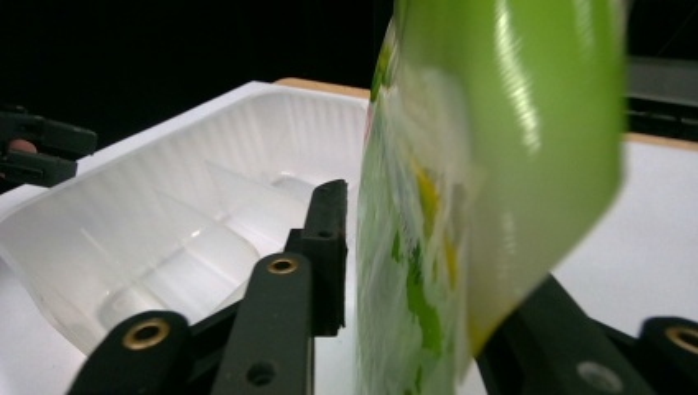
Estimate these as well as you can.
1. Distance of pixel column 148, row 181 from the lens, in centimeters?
That's 27.4 cm.
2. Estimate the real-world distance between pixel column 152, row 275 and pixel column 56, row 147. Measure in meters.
My estimate is 0.160 m.
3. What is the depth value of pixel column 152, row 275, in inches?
It's about 11.3 in away.
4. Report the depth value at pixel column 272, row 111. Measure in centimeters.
Looks like 34.4 cm.
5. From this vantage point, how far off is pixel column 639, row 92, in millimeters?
About 1324 mm from the camera.
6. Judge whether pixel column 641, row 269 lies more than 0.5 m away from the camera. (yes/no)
No
